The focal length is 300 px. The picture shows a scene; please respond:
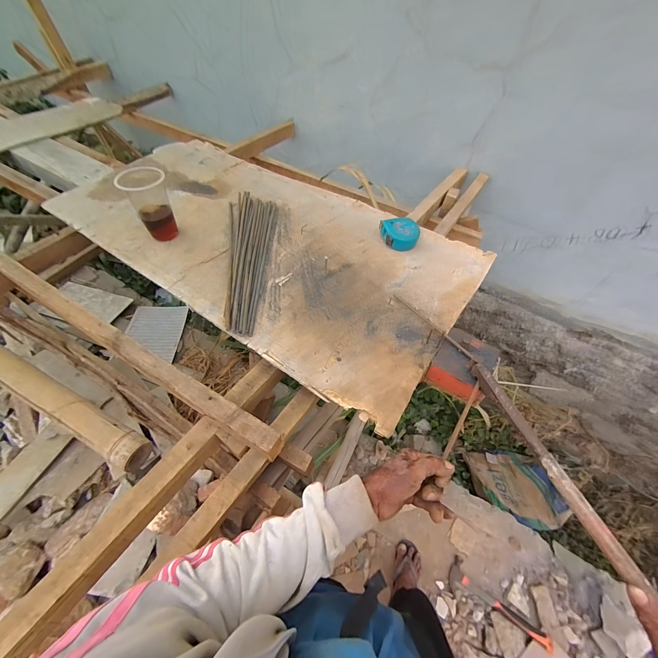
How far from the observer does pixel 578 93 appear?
84.2cm

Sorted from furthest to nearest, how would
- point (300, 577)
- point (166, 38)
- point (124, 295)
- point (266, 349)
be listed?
point (124, 295) → point (166, 38) → point (266, 349) → point (300, 577)

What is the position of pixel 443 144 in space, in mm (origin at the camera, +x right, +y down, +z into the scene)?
(432, -699, 1133)

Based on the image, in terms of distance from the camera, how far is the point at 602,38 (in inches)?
29.69

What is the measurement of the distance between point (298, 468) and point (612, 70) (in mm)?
1240

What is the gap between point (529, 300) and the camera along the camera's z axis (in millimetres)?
1350

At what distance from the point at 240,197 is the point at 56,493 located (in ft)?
3.788

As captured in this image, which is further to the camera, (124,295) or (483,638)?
(124,295)

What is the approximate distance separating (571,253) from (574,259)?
0.029 metres

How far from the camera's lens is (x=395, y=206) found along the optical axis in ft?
3.496

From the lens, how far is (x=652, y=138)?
0.822 m

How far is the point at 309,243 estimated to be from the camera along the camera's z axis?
701 millimetres

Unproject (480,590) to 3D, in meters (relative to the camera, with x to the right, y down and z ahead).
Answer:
(0.545, 0.937, 1.076)

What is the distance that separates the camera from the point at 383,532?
3.849 feet

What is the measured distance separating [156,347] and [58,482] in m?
0.706

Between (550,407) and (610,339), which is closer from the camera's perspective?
(610,339)

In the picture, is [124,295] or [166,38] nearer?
[166,38]

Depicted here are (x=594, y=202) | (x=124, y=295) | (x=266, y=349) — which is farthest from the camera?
(x=124, y=295)

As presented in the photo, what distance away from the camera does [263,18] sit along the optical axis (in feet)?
3.805

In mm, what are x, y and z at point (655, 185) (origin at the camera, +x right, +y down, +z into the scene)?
(957, -420, 879)

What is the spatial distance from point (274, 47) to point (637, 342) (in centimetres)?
191.3

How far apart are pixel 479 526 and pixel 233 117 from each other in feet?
7.432

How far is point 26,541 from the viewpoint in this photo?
947 mm
